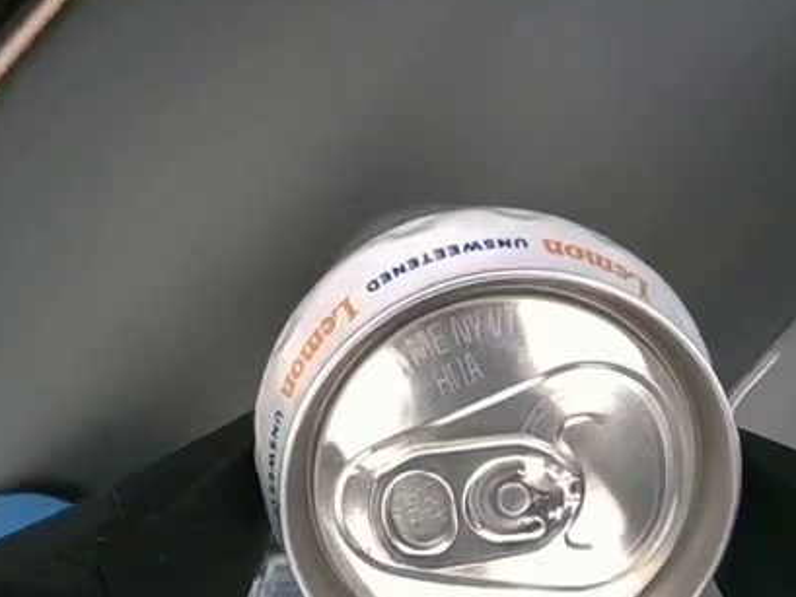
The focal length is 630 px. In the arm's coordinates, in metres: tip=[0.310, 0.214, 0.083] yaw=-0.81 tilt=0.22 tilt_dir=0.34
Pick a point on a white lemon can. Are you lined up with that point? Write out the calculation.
White lemon can: at (493, 483)
Where the gripper would land: (487, 441)
Error right in the image ~ -0.004 m
Error up in the image ~ 0.003 m
Image right, in the arm's axes = (cos(yaw), sin(yaw)) = (cos(-0.81), sin(-0.81)) = (0.689, -0.724)
Image up, in the arm's axes = (-sin(yaw), cos(yaw)) = (0.724, 0.689)
Move = error right * image right + error up * image up = -0.004 * (0.689, -0.724) + 0.003 * (0.724, 0.689) = (-0.001, 0.005) m
Target = tip + move = (0.310, 0.214) + (-0.001, 0.005) = (0.309, 0.219) m
Distance to move = sqrt((-0.001)**2 + 0.005**2) = 0.005 m
Lined up (within 0.02 m)? 0.005 < 0.02, so yes
